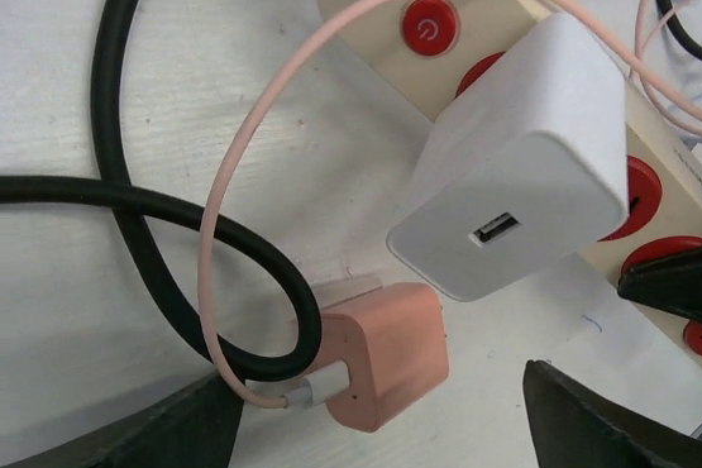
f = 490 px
**Question:** With a dark bar growing down from the image's top, would the red switch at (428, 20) stay uncovered longer than the white plug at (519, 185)?
**Answer:** No.

**Question:** The white plug would fall on which page of a book spread, right or left, if the image is printed as-is?
**Answer:** Right.

**Question:** Nudging the white plug so it sits further from the image's vertical centre line means moving it which way, right or left?
**Answer:** Right.

**Question:** If this photo were turned upside down, which would then appear lower in it: the red switch or the white plug?
**Answer:** The red switch.

